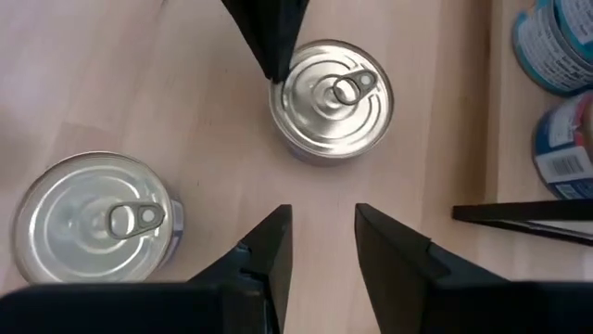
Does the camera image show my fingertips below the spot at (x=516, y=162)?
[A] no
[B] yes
B
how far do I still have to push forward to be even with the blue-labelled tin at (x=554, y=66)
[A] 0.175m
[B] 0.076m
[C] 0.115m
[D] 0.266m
C
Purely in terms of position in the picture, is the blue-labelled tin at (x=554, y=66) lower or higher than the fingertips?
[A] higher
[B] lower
A
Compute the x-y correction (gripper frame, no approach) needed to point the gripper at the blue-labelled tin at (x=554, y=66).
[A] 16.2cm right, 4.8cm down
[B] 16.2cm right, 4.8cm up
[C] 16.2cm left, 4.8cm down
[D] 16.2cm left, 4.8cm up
B
